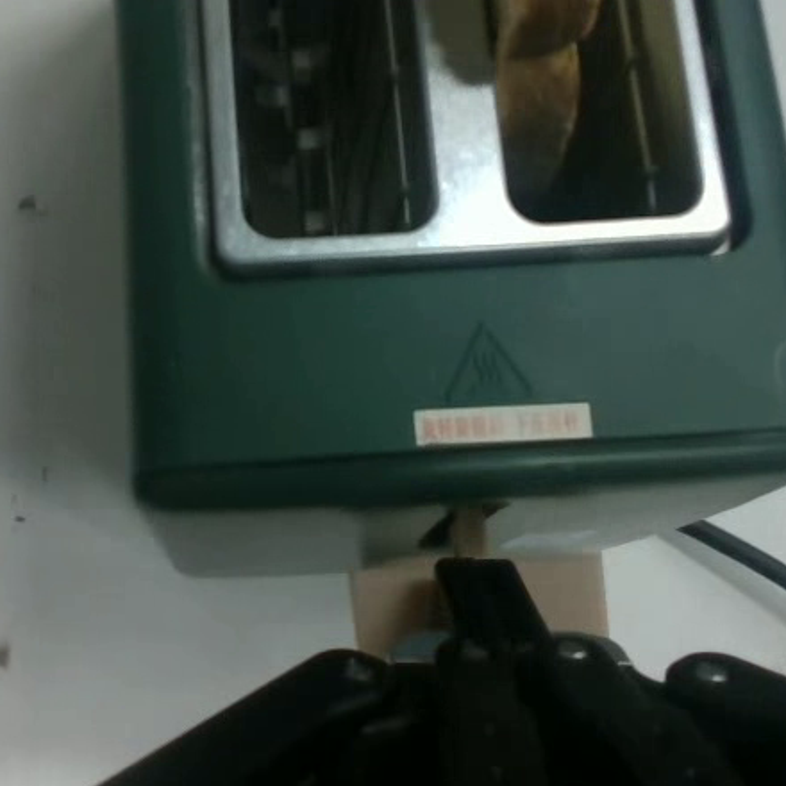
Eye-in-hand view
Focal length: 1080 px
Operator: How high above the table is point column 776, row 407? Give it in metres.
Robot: 0.165
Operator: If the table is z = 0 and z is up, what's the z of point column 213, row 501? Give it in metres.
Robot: 0.160
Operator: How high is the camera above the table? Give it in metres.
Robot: 0.350
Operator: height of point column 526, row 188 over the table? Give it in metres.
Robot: 0.147
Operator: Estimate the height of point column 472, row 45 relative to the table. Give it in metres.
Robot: 0.164
